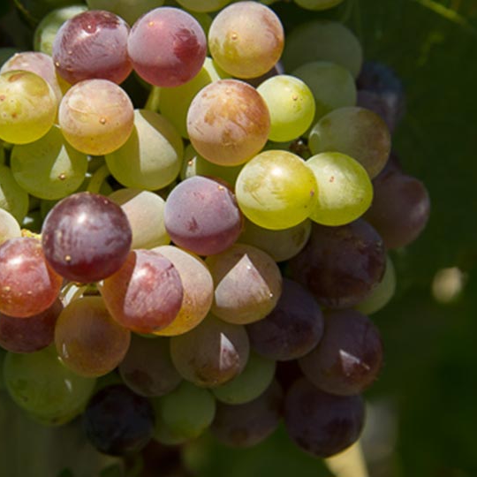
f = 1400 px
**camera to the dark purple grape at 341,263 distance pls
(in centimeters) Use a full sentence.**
In camera coordinates, the dark purple grape at 341,263 has a depth of 24.6 centimeters.

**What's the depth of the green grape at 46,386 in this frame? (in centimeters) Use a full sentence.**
The range from the camera to the green grape at 46,386 is 25.4 centimeters.

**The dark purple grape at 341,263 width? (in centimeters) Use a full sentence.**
Width-wise, the dark purple grape at 341,263 comes in at 1.6 centimeters.

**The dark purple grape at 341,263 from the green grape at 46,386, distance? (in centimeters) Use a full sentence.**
Measured in 3D, the distance from the dark purple grape at 341,263 to the green grape at 46,386 is 5.7 centimeters.

